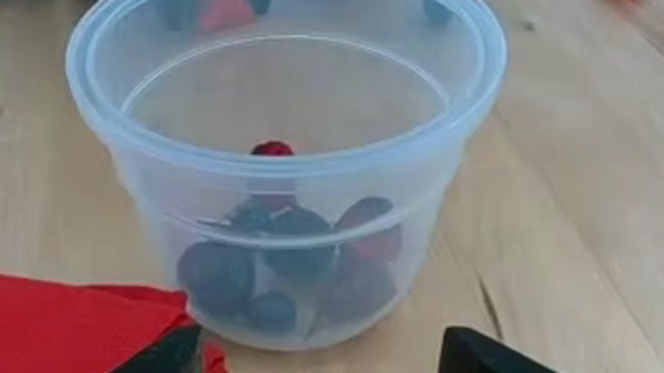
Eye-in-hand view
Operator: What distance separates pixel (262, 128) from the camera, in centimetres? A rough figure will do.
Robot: 23
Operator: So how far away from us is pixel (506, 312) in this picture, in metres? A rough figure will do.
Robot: 0.22
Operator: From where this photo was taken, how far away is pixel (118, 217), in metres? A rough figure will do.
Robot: 0.24
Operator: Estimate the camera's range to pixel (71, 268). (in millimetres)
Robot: 219
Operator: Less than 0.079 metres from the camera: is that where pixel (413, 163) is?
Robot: no
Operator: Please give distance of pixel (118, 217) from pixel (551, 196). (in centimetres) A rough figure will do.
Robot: 16
